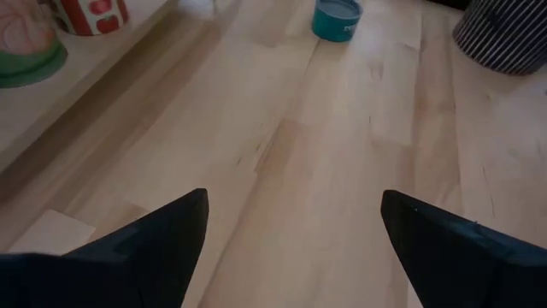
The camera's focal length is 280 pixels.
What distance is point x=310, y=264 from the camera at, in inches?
8.3 inches
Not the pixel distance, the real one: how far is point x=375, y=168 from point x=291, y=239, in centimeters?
11.3 centimeters
